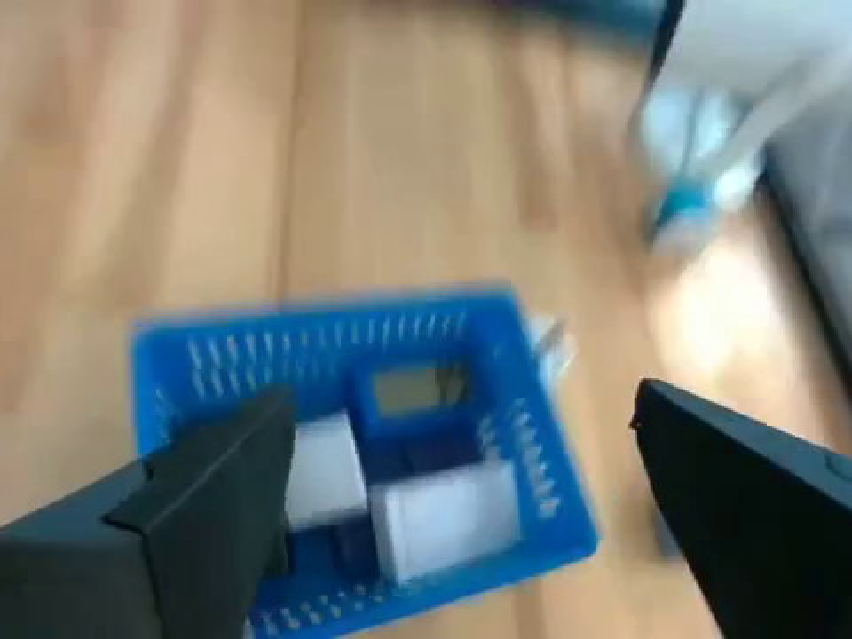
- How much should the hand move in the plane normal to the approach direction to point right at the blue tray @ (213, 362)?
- Left: 9.0 cm and down: 3.9 cm
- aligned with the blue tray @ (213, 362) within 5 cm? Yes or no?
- No
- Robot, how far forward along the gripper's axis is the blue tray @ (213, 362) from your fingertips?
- ~10.3 cm
